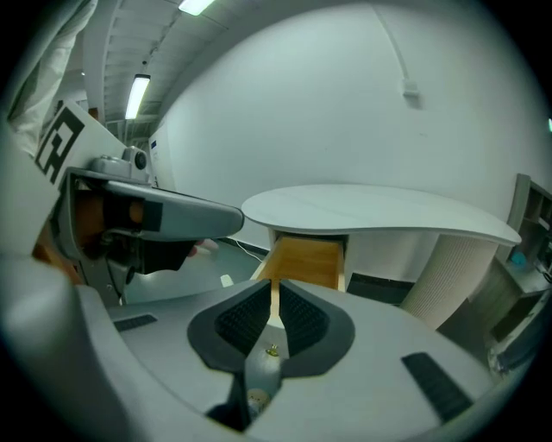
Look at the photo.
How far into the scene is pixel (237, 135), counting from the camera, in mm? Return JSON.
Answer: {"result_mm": 1018}
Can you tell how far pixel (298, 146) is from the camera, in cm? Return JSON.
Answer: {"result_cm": 80.7}
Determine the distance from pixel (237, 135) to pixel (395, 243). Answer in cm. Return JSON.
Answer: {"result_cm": 149.0}
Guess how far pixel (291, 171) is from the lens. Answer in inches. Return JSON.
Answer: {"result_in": 35.6}
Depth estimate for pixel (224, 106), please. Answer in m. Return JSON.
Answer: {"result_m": 0.973}
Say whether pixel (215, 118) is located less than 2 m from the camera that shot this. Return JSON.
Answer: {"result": true}
